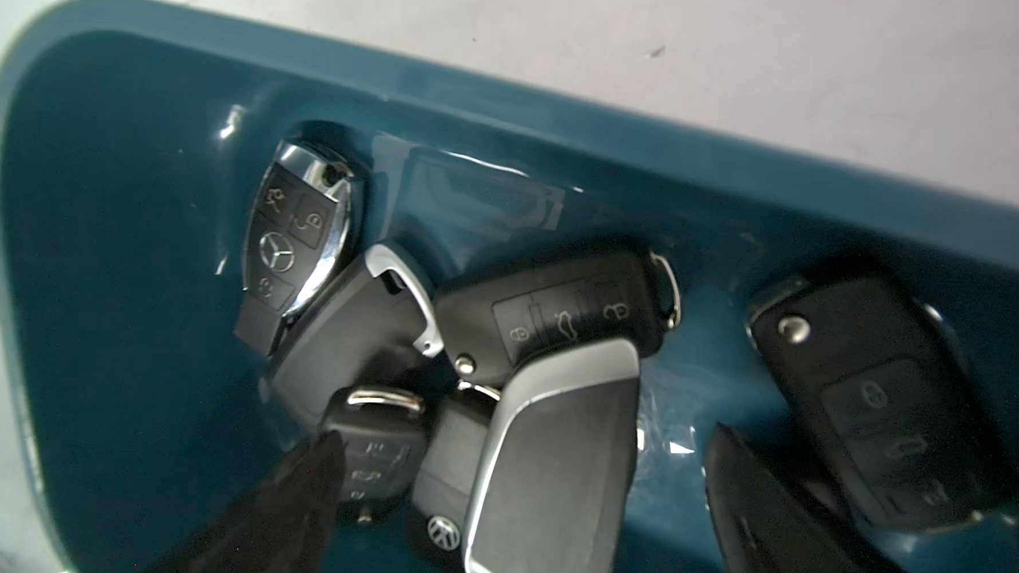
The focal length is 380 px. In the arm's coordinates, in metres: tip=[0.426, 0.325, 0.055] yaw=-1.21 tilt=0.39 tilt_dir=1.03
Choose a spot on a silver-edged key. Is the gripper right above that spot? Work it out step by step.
Silver-edged key: at (557, 455)
Where the gripper would land: (529, 446)
Error right in the picture ~ 0.007 m
Error up in the picture ~ -0.001 m
Picture right, in the arm's axes = (cos(yaw), sin(yaw)) = (cos(-1.21), sin(-1.21)) = (0.353, -0.936)
Picture up, in the arm's axes = (-sin(yaw), cos(yaw)) = (0.936, 0.353)
Move = error right * picture right + error up * picture up = 0.007 * (0.353, -0.936) + (-0.001) * (0.936, 0.353) = (0.002, -0.007) m
Goal = tip + move = (0.426, 0.325) + (0.002, -0.007) = (0.428, 0.318) m
Length of the move = sqrt(0.002**2 + (-0.007)**2) = 0.007 m
Lined up (within 0.02 m)? 0.007 < 0.02, so yes
